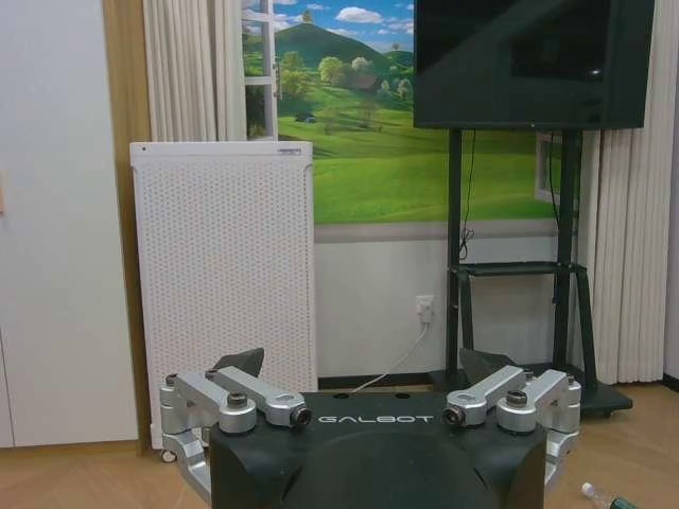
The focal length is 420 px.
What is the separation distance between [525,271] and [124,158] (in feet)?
4.957

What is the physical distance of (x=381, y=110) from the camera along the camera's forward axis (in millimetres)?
1813

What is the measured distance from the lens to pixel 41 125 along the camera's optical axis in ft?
4.145

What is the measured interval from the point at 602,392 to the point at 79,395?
1.948 meters

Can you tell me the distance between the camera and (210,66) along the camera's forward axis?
160.1cm

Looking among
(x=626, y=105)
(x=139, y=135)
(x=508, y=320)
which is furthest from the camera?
(x=508, y=320)

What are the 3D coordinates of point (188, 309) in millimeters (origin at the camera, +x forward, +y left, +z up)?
(1343, 491, -157)

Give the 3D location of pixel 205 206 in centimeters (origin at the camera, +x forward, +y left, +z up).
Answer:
(130.3, 42.4, 16.9)

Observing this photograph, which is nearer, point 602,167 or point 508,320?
point 602,167

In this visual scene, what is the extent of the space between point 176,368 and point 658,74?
2214 millimetres

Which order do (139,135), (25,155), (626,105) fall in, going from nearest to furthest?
1. (25,155)
2. (139,135)
3. (626,105)

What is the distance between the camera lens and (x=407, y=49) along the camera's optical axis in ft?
5.866

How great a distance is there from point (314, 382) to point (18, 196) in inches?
43.46

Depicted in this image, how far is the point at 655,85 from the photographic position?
1.741 m

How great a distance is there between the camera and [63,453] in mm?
1439

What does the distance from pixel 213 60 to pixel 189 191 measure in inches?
25.62

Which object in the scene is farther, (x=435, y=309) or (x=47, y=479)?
(x=435, y=309)

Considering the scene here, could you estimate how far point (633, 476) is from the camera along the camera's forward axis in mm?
1300

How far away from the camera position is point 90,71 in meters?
1.257

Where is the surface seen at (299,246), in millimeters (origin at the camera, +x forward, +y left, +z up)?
(1344, 132, 44)

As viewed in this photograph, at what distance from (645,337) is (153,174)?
2140mm

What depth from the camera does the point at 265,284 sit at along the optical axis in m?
1.350

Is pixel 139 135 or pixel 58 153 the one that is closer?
pixel 58 153
